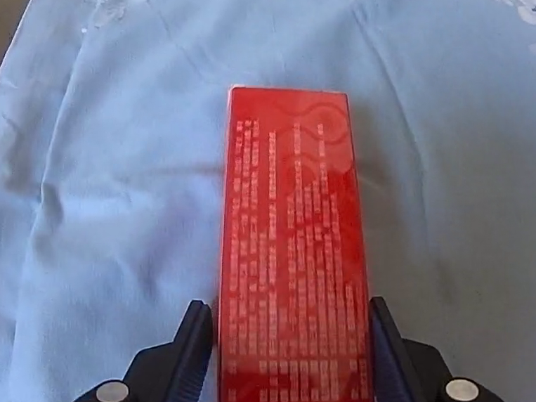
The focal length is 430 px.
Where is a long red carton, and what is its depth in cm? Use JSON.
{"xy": [297, 288], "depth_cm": 10.9}
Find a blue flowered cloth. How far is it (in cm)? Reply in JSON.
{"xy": [434, 7], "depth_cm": 22.2}
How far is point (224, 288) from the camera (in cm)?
10.7
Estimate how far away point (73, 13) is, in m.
0.178
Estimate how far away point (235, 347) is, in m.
0.100
